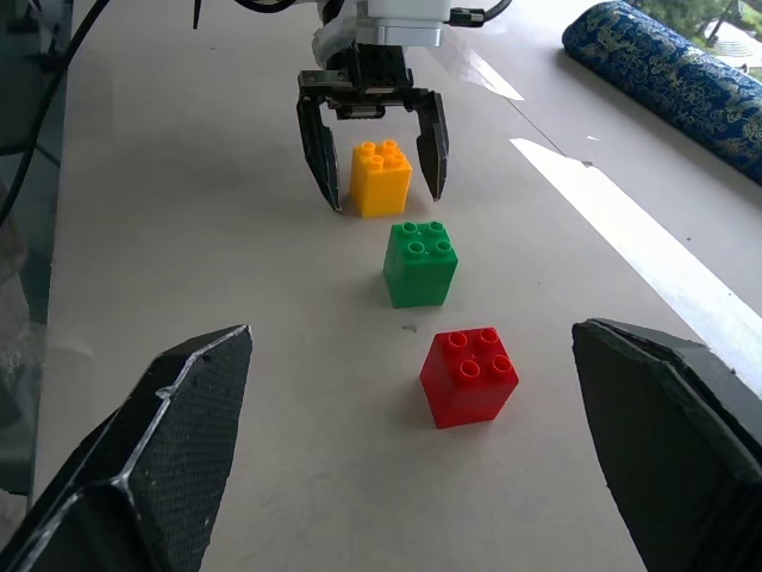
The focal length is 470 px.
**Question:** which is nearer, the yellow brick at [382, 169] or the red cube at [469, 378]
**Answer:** The red cube

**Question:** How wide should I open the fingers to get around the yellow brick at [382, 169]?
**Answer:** Approx. 3.7 cm

